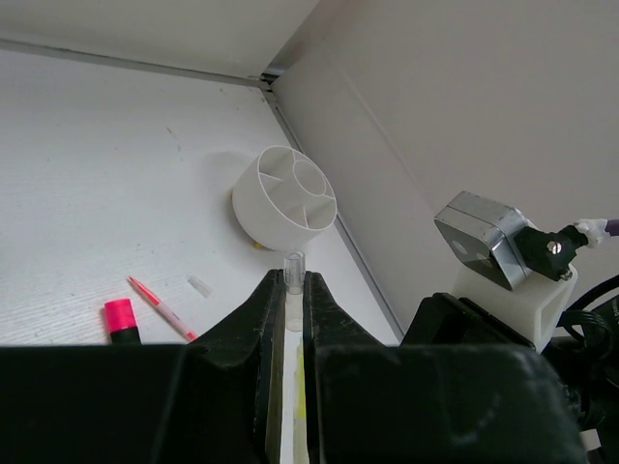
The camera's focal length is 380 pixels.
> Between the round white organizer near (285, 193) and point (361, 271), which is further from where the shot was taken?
Point (361, 271)
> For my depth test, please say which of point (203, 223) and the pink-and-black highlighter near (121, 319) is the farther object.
Point (203, 223)
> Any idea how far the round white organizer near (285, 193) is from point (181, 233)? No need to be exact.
6 inches
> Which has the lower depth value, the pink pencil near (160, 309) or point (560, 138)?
The pink pencil near (160, 309)
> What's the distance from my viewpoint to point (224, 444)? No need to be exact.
2 inches
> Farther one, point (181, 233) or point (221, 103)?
Point (221, 103)
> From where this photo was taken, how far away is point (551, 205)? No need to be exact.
23 inches
